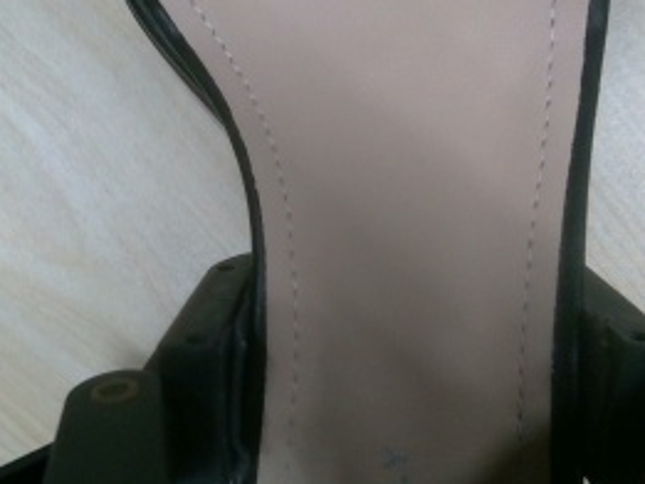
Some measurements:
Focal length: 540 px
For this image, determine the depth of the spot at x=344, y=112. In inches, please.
The depth is 2.8 in.
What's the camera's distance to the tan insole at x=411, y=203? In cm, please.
Somewhere near 7.1 cm.
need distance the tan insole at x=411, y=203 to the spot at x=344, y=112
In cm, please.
Looks like 1.5 cm.
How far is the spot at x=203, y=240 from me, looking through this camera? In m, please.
The spot at x=203, y=240 sits about 0.121 m away.
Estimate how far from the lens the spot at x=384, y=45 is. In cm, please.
That's 7.1 cm.
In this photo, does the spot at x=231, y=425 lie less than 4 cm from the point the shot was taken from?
No.
